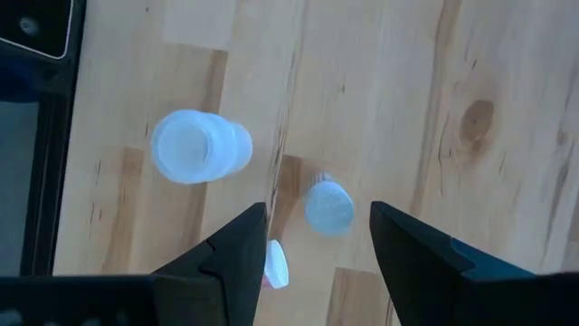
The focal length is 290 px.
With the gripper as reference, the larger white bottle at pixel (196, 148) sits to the left.
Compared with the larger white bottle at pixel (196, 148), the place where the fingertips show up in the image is lower.
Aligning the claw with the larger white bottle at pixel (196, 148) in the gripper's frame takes 5.0 cm to the left and 2.0 cm up.
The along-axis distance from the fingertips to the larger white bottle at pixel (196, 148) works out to 1.7 cm.
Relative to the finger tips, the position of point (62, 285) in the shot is lower.
